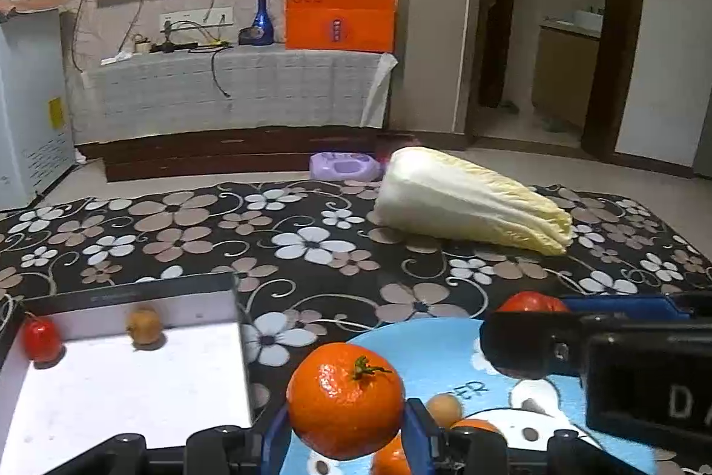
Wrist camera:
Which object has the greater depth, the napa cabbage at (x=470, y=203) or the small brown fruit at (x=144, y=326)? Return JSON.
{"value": "napa cabbage"}
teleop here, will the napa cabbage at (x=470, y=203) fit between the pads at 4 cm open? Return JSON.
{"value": false}
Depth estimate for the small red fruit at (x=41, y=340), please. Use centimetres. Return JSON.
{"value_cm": 27.0}
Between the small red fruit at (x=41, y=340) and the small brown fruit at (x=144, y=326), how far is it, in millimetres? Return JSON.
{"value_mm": 81}
